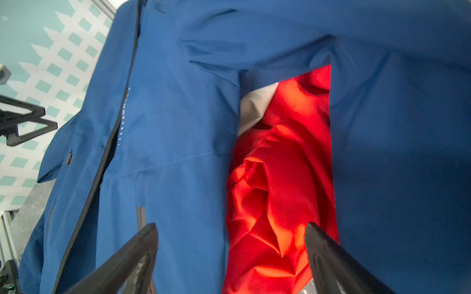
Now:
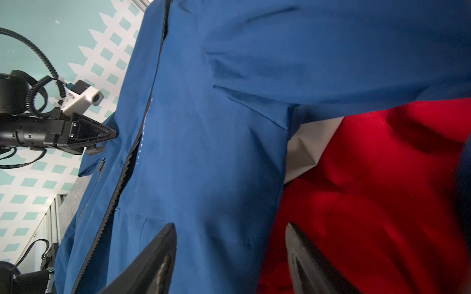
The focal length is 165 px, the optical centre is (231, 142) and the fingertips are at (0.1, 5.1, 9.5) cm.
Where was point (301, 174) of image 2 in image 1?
[253, 125]
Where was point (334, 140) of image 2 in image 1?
[271, 101]
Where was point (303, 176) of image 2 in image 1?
[254, 126]
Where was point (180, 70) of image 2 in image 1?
[160, 59]
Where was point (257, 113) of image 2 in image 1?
[220, 77]
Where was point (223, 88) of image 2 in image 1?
[197, 62]
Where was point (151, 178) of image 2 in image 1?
[138, 144]
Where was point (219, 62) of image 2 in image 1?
[192, 46]
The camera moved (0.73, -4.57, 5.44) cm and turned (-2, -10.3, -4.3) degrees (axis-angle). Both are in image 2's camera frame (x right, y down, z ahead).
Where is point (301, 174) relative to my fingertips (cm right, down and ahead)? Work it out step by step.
Match in image 1: (253, 125)
Lens distortion: small, but non-square pixels can throw off triangulation
Depth ≈ 12.8 cm
Right of the camera ≈ 5.4 cm
Down from the camera ≈ 2.3 cm
Offset = (right, down, depth) - fingertips = (5.4, 2.3, 12.8) - (0.1, 5.1, 9.5) = (5.3, -2.8, 3.3) cm
Between the fingers? no
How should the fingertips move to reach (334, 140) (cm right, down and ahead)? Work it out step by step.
Match in image 1: (271, 101)
Lens distortion: small, but non-square pixels can throw off triangulation
Depth ≈ 12.5 cm
Right of the camera = (x - centre x) * depth / focal length = (334 - 231) * 12.5 / 165 = 7.8 cm
Down from the camera = (y - centre y) * depth / focal length = (140 - 142) * 12.5 / 165 = -0.2 cm
Offset = (right, down, depth) - fingertips = (7.8, -0.2, 12.5) - (0.1, 5.1, 9.5) = (7.7, -5.3, 3.0) cm
Between the fingers? no
